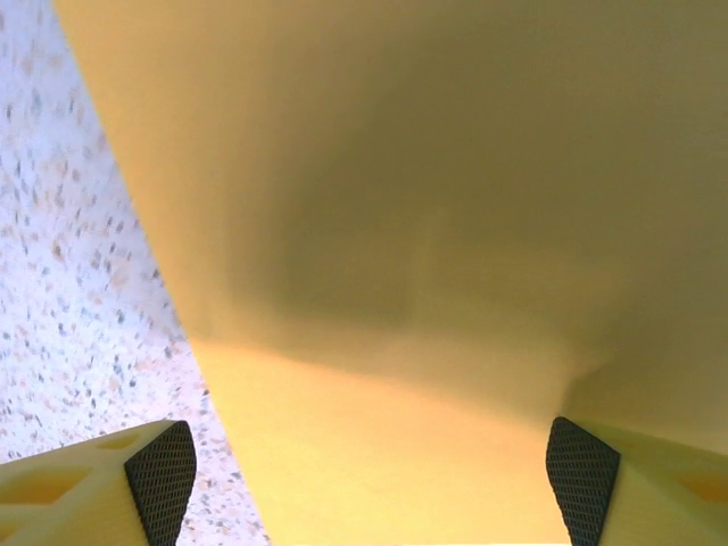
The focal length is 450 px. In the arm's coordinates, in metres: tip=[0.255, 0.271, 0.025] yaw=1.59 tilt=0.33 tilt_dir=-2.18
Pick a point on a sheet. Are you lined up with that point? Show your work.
Sheet: pixel (432, 228)
Where the gripper would land: (391, 401)
Error right in the picture ≈ 0.009 m
Error up in the picture ≈ 0.043 m
Picture right, in the arm's axes = (cos(yaw), sin(yaw)) = (cos(1.59), sin(1.59)) = (-0.019, 1.000)
Picture up, in the arm's axes = (-sin(yaw), cos(yaw)) = (-1.000, -0.019)
Move = error right × picture right + error up × picture up = 0.009 × (-0.019, 1.000) + 0.043 × (-1.000, -0.019) = (-0.043, 0.008) m
New position = tip + move = (0.255, 0.271) + (-0.043, 0.008) = (0.212, 0.279) m
Length of the move = √((-0.043)² + 0.008²) = 0.044 m
Lined up (within 0.02 m)? 0.044 ≥ 0.02, so no
